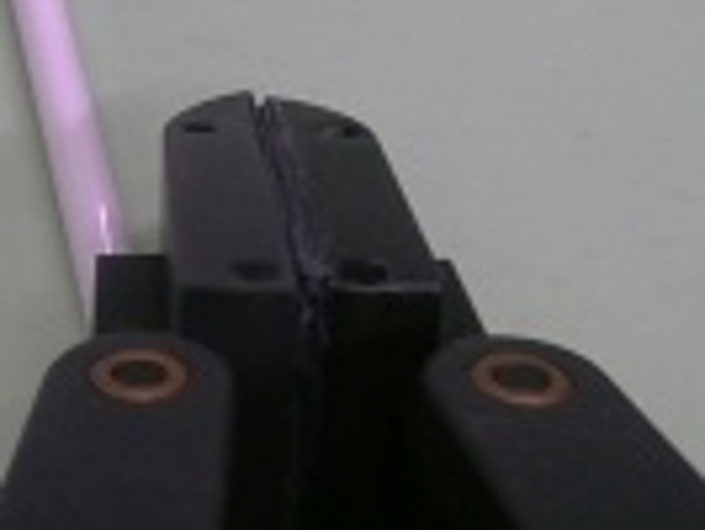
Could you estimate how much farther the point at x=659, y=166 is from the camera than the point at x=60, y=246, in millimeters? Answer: 26
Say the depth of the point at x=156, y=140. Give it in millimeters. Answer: 111
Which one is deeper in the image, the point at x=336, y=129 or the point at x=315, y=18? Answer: point at x=315, y=18
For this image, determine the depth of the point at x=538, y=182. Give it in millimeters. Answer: 125
